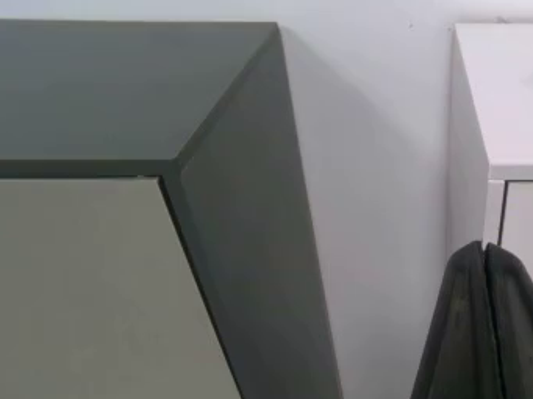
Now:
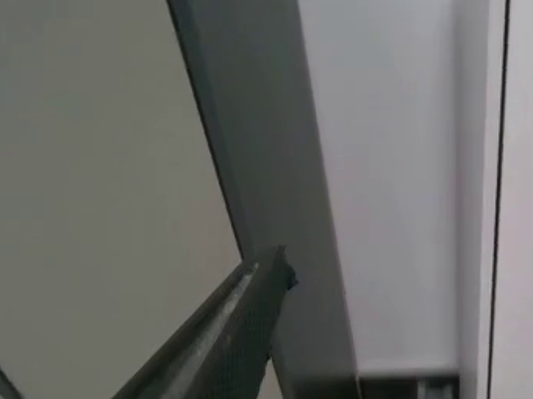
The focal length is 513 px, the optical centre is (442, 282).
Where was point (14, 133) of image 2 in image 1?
[83, 392]
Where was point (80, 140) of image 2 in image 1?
[140, 396]
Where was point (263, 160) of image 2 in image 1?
[283, 350]
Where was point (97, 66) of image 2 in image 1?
[160, 357]
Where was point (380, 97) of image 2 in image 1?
[376, 230]
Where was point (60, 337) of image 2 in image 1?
out of view
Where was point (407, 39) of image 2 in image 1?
[402, 188]
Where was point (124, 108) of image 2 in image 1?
[181, 379]
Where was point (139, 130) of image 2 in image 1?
[193, 391]
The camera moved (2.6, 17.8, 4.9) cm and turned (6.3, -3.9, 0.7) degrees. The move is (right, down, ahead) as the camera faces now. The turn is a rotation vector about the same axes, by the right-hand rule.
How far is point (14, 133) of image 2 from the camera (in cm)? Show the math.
In image 1: (83, 392)
Lens distortion: too large to triangulate
Depth: about 25.9 cm
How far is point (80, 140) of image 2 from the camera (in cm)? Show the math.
In image 1: (140, 396)
Lens distortion: small
Corrected for the turn = (140, 396) rotated by (-6.3, 3.9, -0.7) degrees = (179, 455)
Disparity in y = 455 - 140 = 315 px
Pixels from centre = 455 - 282 = 173 px
Depth = (focal length * move down - pixels from centre * move ahead) / disparity = (513 * 17.8 - 173 * 4.9) / 315 = (9131.4 - 847.7) / 315 = 8283.7 / 315 = 26.3 cm
